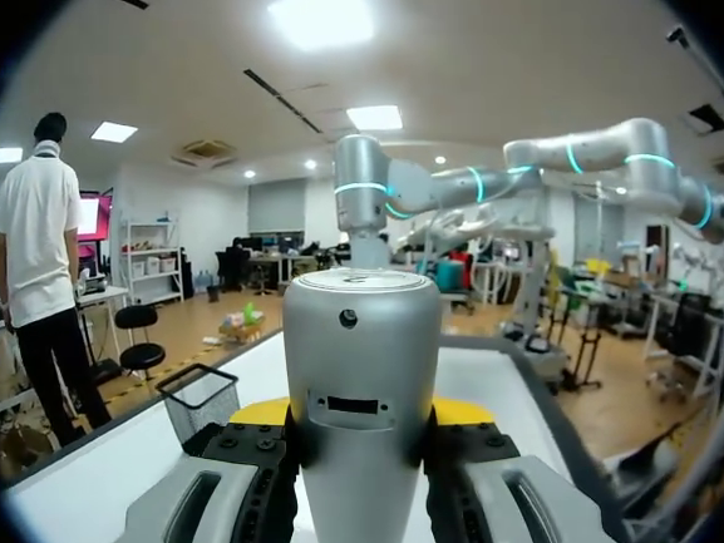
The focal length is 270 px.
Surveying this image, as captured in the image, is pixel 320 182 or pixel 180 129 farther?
pixel 320 182

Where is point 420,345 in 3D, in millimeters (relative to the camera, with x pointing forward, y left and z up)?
(71, -17, -21)

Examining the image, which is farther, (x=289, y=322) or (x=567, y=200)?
(x=567, y=200)

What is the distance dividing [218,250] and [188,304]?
5.334 ft

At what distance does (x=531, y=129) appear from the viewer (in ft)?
8.44

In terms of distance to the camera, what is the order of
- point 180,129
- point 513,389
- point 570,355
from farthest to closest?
point 180,129 → point 570,355 → point 513,389

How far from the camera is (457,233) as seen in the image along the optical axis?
152.0 cm

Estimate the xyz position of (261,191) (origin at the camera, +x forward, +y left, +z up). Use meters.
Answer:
(5.594, 2.290, 1.854)

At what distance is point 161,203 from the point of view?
377.6cm

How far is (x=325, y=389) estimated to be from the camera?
2.71 inches

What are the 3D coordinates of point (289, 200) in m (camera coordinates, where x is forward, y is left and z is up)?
(5.484, 1.575, 1.561)

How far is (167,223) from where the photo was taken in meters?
3.87

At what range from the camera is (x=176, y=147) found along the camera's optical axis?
3.05 meters

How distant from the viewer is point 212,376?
0.26m

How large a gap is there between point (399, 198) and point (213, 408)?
463 mm

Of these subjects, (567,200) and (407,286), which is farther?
(567,200)

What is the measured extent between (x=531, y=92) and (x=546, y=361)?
8.230 feet

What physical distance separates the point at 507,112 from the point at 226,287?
586.8 centimetres

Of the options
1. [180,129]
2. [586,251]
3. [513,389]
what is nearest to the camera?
[513,389]

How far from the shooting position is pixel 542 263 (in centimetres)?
181.0

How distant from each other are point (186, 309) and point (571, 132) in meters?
6.19

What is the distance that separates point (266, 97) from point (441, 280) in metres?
2.58

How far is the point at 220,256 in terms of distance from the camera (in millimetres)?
5124
